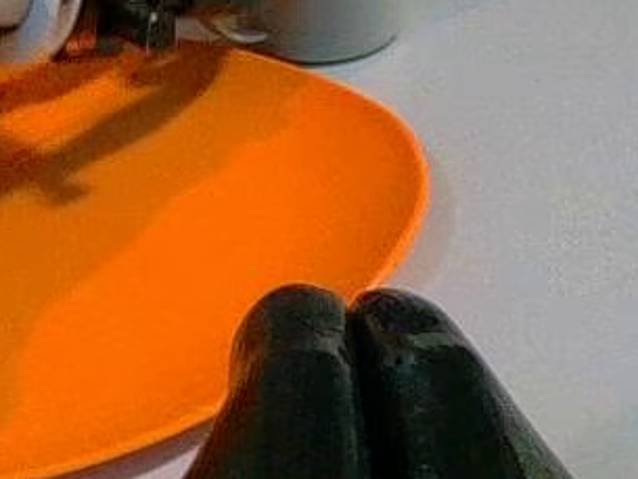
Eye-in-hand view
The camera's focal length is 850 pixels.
Comparing how far pixel (490, 141) and pixel (630, 243) are from the camera, the nearer is pixel (630, 243).
The estimated depth of the orange plate at (49, 285) from the camera is 26 centimetres.
The distance from the camera to pixel (597, 323) is 24 centimetres.
